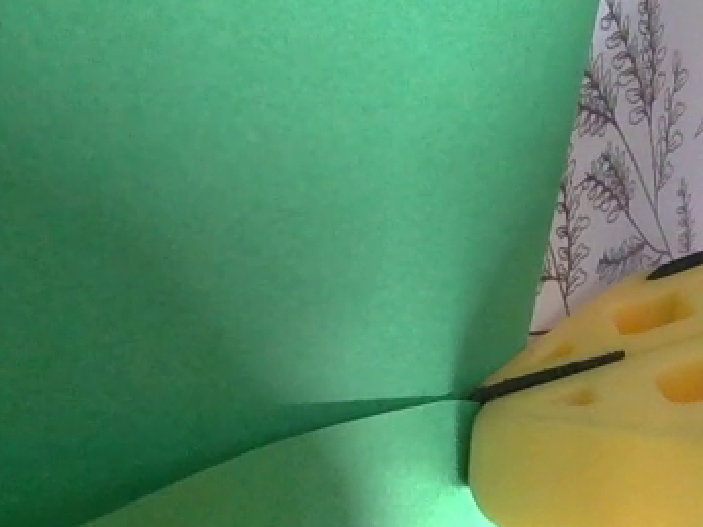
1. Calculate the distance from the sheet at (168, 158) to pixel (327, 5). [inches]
Best guess: 0.8 in.
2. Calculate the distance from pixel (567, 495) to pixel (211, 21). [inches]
Best guess: 2.5 in.
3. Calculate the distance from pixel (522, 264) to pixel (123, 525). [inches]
Best guess: 2.4 in.
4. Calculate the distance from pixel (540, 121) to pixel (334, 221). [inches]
Best guess: 1.5 in.
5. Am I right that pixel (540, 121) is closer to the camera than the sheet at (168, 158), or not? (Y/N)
N.
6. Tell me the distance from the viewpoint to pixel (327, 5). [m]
Its depth is about 0.075 m.
